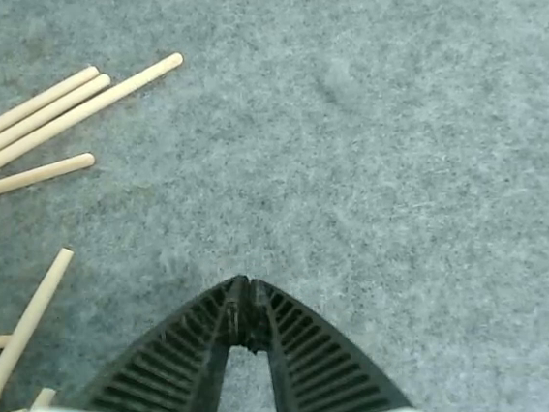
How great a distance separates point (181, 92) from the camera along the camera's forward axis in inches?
7.93

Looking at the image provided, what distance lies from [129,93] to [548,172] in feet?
0.601

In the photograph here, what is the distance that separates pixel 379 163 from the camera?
0.591 feet

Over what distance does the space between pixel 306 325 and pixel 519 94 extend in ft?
0.496

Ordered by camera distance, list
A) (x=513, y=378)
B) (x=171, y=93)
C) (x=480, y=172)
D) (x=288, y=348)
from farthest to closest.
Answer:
1. (x=171, y=93)
2. (x=480, y=172)
3. (x=513, y=378)
4. (x=288, y=348)

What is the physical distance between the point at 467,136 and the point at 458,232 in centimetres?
4.4

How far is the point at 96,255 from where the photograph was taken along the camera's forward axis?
172 millimetres

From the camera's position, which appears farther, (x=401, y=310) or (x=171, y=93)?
(x=171, y=93)

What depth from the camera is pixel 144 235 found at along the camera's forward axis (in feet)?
0.571

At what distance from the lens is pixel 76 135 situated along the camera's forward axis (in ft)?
0.640

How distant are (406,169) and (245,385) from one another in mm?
104

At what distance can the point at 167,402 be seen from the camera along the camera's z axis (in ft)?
0.263

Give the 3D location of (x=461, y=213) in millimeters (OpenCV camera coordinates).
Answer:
(73, 3, 170)

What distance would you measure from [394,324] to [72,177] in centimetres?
14.3

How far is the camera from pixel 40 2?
23.1cm

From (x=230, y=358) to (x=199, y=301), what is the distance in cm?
5.3

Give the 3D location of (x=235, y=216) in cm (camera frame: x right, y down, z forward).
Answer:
(-1.5, 0.4, 17.4)

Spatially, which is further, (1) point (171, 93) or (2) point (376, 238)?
(1) point (171, 93)

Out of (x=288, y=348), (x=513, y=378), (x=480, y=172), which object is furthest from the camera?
(x=480, y=172)

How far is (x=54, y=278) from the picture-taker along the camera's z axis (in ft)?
0.540

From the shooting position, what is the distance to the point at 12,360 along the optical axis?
0.154 meters

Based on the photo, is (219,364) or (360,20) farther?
(360,20)

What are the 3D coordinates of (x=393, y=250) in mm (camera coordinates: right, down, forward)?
(45, 17, 166)
